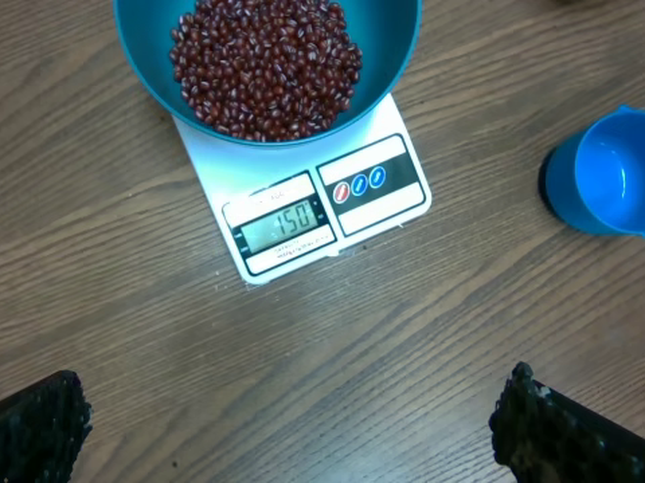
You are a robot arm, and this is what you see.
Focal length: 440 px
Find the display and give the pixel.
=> (280, 223)
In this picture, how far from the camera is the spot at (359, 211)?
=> The depth is 32.1 cm.
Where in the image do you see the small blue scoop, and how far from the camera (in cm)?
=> (618, 173), 36.3 cm
